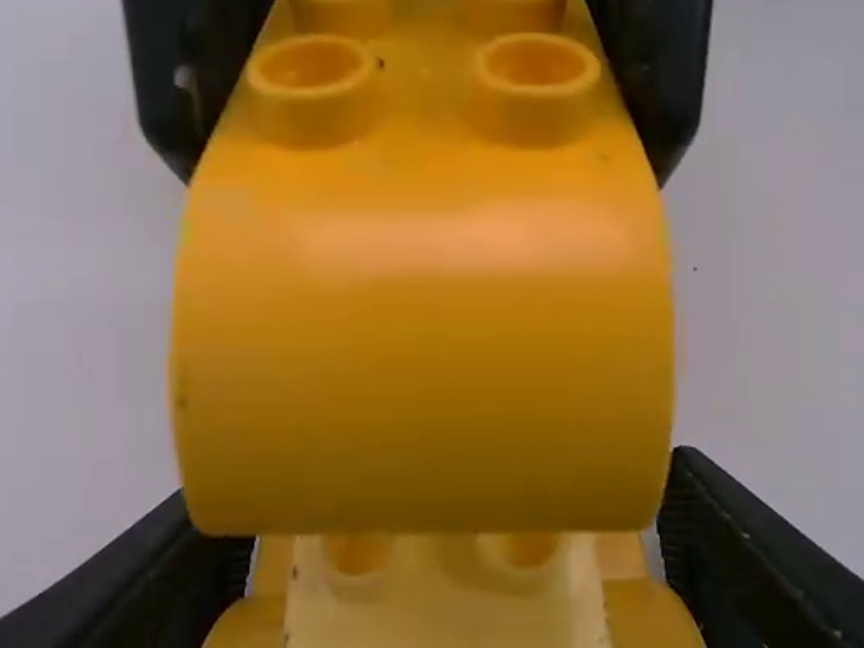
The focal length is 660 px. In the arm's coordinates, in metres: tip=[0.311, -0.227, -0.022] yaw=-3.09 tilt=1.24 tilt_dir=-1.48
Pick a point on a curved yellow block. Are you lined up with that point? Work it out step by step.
Curved yellow block: pixel (426, 349)
Going straight down, the gripper lands at: (458, 489)
Error right in the picture ~ 0.004 m
Error up in the picture ~ -0.017 m (measured in the arm's xy plane; from this camera angle, the point appears above the landing spot)
Picture right, in the arm's axes = (cos(yaw), sin(yaw)) = (cos(-3.09), sin(-3.09)) = (-0.999, -0.052)
Picture up, in the arm's axes = (-sin(yaw), cos(yaw)) = (0.052, -0.999)
Move = error right * picture right + error up * picture up = 0.004 * (-0.999, -0.052) + (-0.017) * (0.052, -0.999) = (-0.005, 0.017) m
New position = tip + move = (0.311, -0.227) + (-0.005, 0.017) = (0.306, -0.210) m
Length of the move = sqrt((-0.005)**2 + 0.017**2) = 0.018 m
Lined up (within 0.02 m)? 0.018 < 0.02, so yes
